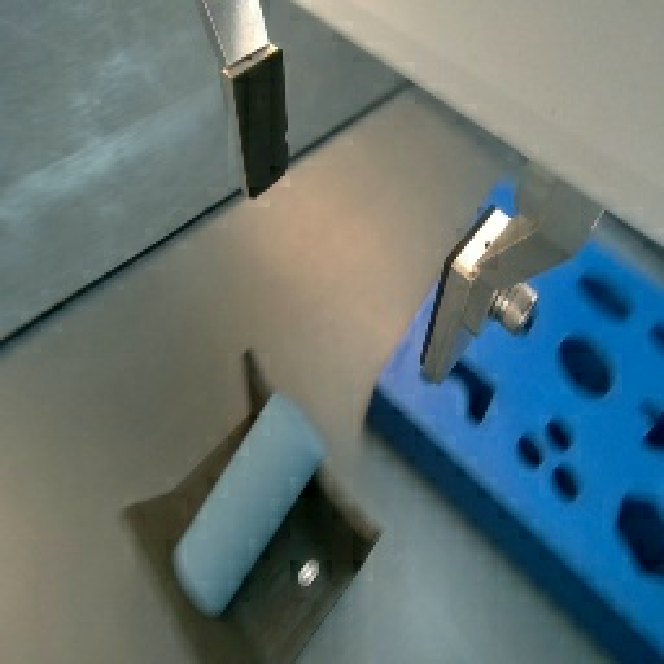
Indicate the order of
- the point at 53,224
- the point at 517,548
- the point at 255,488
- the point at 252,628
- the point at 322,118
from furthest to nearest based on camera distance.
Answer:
the point at 322,118, the point at 53,224, the point at 517,548, the point at 252,628, the point at 255,488

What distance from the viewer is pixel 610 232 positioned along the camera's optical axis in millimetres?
458

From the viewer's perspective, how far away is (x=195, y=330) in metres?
0.355

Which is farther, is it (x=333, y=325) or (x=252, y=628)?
(x=333, y=325)

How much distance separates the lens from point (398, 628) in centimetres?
27.1

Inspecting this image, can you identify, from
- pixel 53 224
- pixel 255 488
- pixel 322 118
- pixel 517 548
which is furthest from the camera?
pixel 322 118

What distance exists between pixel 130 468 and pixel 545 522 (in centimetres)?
29.1

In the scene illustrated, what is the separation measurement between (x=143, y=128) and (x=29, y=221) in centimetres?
11.4

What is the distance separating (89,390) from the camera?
12.69 inches

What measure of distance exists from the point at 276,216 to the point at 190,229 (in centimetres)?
8.6

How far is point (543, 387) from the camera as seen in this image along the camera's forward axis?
0.995 ft

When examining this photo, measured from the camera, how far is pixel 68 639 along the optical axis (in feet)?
0.826

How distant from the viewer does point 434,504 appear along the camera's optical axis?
309mm

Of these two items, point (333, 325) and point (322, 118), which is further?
point (322, 118)

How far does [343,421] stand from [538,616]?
0.564 feet

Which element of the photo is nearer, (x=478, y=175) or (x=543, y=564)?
(x=543, y=564)

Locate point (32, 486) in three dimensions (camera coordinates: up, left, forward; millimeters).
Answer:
(-83, 210, 288)

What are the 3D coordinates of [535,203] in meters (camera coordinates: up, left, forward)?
(0.020, -0.043, 0.083)

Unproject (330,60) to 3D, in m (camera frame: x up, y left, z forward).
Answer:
(0.243, -0.007, 0.481)

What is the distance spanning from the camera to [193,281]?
0.377 meters

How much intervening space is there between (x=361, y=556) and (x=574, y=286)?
0.845 feet

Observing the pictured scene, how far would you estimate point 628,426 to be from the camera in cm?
29.6

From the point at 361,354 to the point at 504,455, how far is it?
133 mm
